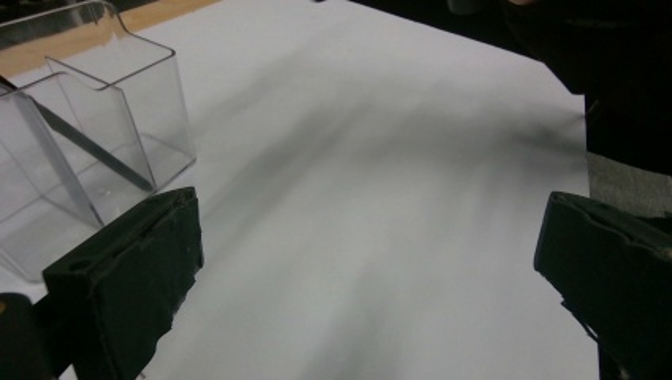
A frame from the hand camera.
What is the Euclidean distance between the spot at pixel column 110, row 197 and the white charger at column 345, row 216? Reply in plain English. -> I don't see a white charger.
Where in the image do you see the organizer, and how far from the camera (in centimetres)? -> column 95, row 135, 18 cm
